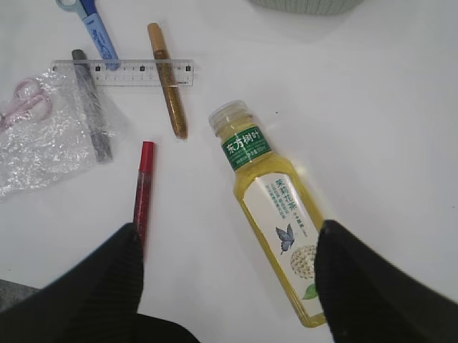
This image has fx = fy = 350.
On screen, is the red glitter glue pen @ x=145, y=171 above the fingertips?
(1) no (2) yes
(2) yes
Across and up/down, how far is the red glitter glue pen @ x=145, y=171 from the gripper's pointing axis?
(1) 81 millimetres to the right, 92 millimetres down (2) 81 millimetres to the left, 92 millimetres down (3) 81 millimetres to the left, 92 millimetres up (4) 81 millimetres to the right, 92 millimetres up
(2) 81 millimetres to the left, 92 millimetres down
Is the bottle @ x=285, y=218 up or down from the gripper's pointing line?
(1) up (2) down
(2) down
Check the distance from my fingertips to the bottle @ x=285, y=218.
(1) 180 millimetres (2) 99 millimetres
(1) 180 millimetres
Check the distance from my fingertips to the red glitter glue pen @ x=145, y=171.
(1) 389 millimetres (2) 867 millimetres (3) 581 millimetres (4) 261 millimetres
(4) 261 millimetres
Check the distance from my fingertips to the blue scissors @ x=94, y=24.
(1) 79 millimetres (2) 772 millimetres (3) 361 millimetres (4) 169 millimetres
(3) 361 millimetres
